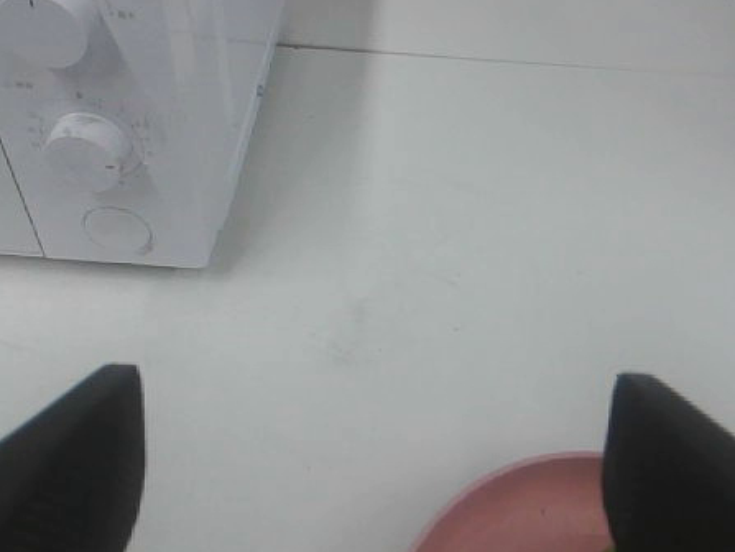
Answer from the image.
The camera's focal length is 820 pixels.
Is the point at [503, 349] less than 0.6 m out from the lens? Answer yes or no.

Yes

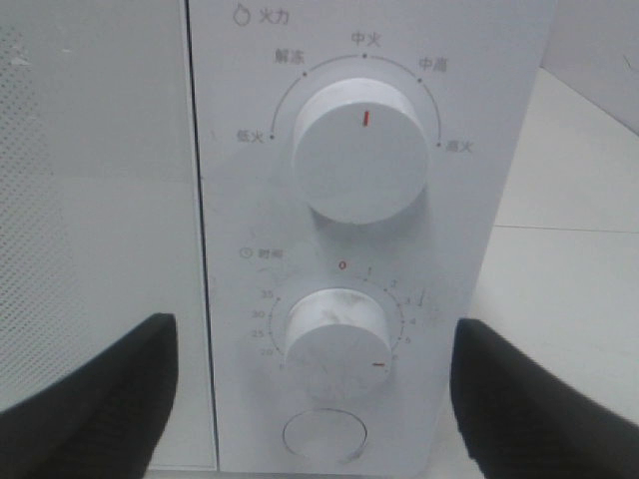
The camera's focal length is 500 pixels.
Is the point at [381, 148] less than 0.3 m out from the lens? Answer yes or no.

Yes

